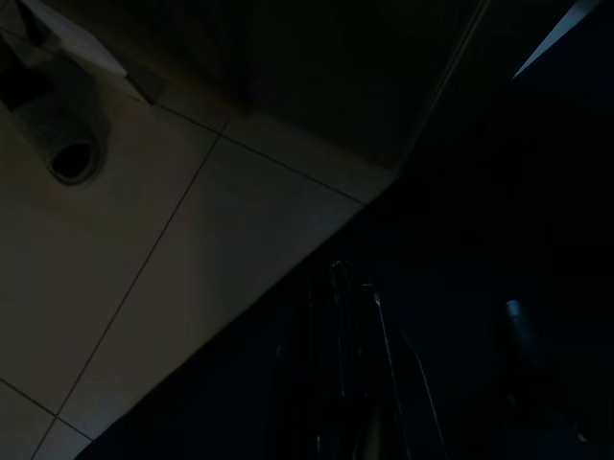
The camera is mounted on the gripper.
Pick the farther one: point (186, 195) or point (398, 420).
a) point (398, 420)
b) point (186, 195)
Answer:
b)
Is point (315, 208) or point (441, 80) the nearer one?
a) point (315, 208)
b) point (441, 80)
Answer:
b)
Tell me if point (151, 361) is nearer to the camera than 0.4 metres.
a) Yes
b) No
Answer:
b)
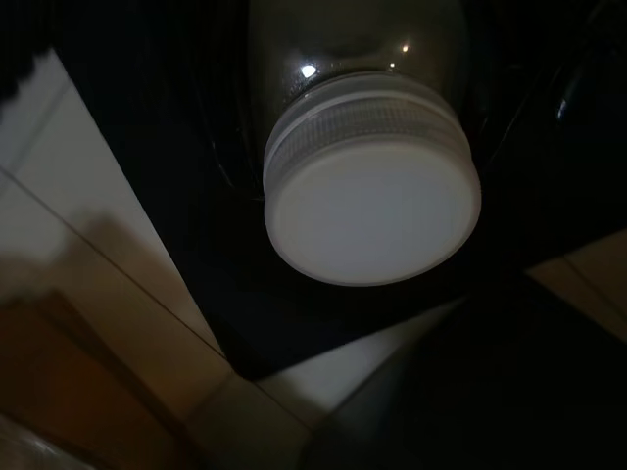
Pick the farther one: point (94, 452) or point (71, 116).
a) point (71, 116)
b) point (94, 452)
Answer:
a)
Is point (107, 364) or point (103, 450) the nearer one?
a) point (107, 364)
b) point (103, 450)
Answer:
b)
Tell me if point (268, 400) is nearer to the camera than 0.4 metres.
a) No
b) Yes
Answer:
a)
